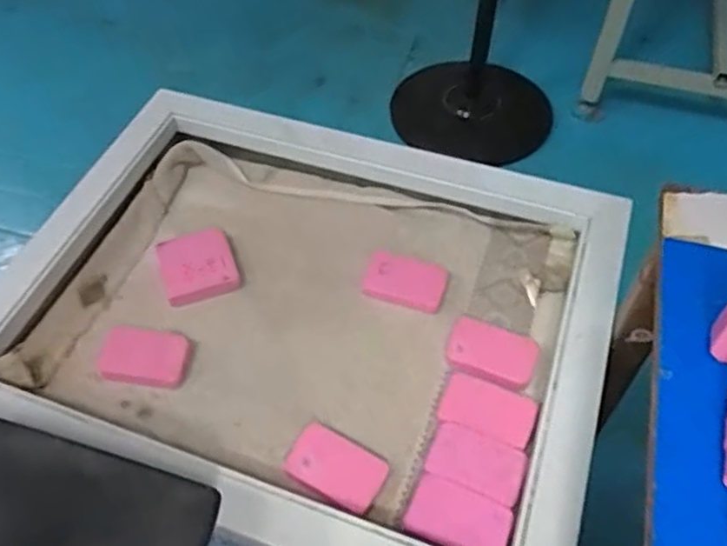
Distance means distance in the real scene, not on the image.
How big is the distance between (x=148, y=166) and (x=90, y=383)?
0.244m

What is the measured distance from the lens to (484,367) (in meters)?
0.578

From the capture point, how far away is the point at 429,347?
1.950 feet

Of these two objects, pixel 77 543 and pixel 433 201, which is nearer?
pixel 77 543

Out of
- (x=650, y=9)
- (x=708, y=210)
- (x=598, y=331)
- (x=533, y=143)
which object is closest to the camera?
(x=708, y=210)

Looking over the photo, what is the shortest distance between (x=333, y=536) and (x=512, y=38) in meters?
1.631

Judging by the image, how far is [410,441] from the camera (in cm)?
54.0

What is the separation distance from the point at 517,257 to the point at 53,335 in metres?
0.435

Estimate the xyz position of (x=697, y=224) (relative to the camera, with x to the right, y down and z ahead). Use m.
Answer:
(0.210, -0.030, 0.443)

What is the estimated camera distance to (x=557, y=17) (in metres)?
1.769

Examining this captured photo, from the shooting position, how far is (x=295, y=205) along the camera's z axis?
0.700m

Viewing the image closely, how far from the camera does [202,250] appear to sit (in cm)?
64.6

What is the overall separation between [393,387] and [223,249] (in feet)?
0.696

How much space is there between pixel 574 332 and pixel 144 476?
0.347 m

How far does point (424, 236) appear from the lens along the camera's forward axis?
669 millimetres

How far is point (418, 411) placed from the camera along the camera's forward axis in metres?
0.555

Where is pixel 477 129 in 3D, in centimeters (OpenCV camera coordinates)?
(26.2, -33.0, 159.6)

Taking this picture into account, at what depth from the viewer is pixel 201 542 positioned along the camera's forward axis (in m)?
0.381

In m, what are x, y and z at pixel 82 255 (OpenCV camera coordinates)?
(-0.267, -0.017, 0.636)

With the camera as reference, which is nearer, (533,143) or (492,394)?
(492,394)

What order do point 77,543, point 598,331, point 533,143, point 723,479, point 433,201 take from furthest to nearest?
point 533,143 → point 433,201 → point 598,331 → point 77,543 → point 723,479

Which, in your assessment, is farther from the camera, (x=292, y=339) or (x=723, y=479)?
(x=292, y=339)

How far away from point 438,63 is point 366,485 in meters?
1.376
